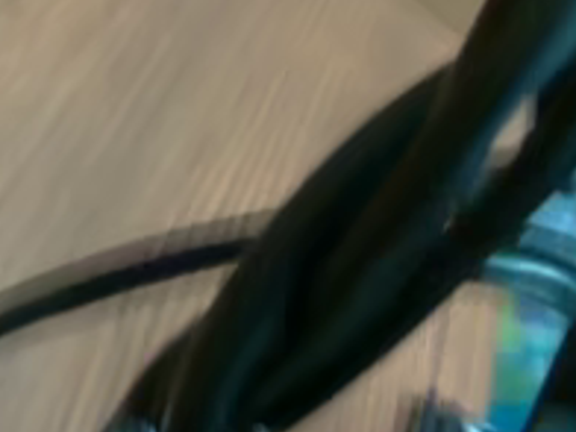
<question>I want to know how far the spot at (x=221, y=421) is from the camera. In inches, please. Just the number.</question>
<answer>3.4</answer>
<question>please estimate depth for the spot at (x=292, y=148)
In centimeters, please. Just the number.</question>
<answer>69.9</answer>
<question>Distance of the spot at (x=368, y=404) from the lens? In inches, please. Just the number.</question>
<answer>24.6</answer>
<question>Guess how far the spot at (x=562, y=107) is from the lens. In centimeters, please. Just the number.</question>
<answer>8.2</answer>
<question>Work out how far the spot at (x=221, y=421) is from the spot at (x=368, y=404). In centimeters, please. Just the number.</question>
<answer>55.0</answer>
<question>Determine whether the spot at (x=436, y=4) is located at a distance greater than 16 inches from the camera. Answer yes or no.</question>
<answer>yes</answer>
